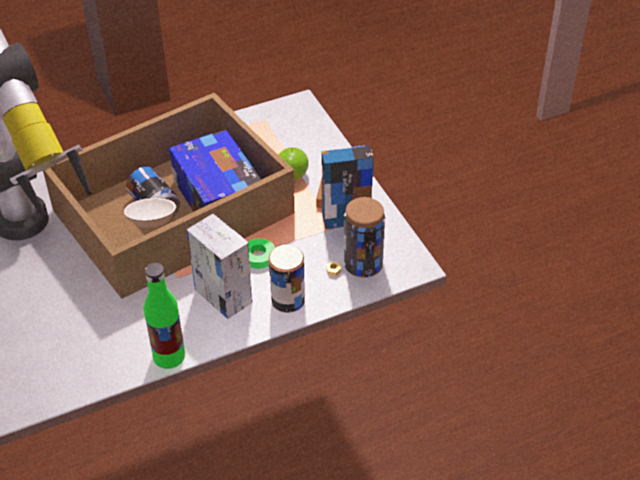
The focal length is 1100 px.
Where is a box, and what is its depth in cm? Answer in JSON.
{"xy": [220, 265], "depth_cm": 194.5}
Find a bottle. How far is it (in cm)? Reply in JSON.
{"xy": [163, 320], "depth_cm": 187.1}
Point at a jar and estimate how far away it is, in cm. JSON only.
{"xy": [150, 187], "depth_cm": 219.2}
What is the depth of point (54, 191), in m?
2.166
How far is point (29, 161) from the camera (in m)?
1.758
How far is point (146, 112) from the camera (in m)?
3.768
